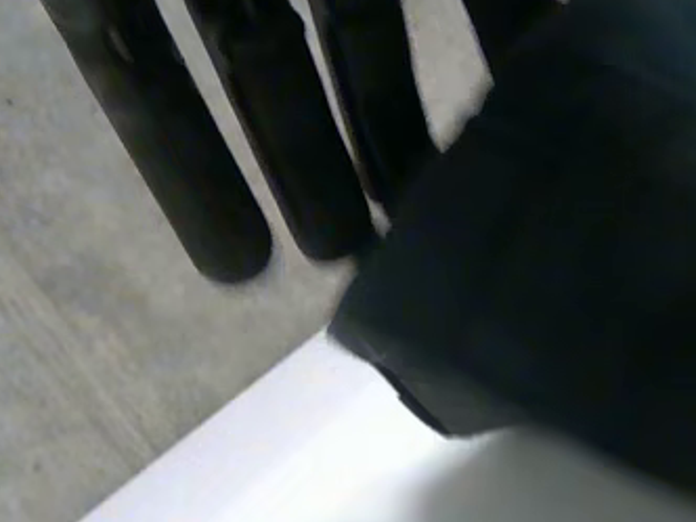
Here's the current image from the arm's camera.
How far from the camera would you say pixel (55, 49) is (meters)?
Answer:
0.507 m.
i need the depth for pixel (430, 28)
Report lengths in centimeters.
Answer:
63.2 cm.
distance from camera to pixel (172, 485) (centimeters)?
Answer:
40.4 cm.
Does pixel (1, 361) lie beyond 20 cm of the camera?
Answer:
Yep.
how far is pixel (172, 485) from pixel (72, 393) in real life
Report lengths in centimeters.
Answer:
11.1 cm.
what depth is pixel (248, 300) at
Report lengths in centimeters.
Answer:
53.7 cm.
